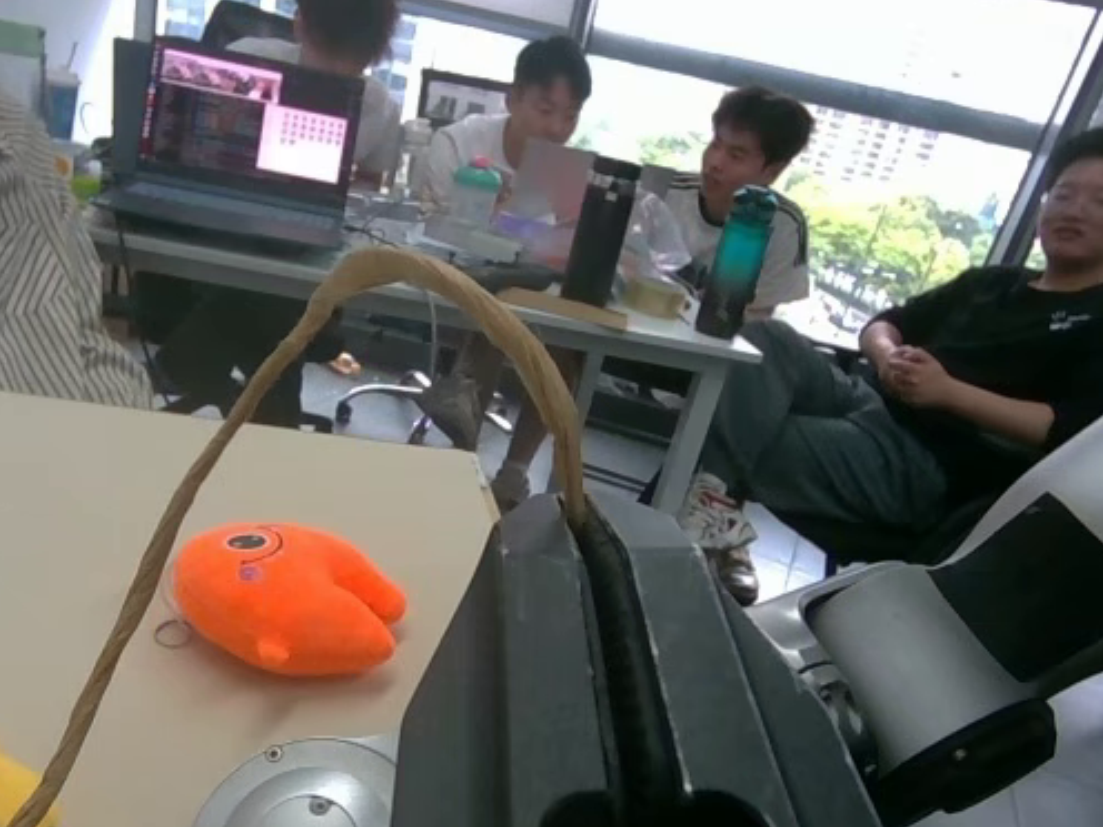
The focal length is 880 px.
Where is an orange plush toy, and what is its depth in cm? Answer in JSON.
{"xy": [285, 596], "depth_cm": 41.2}
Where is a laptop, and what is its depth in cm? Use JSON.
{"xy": [265, 118], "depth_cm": 138.2}
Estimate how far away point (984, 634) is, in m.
0.272
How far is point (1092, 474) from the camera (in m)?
0.262
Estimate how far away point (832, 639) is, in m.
0.291
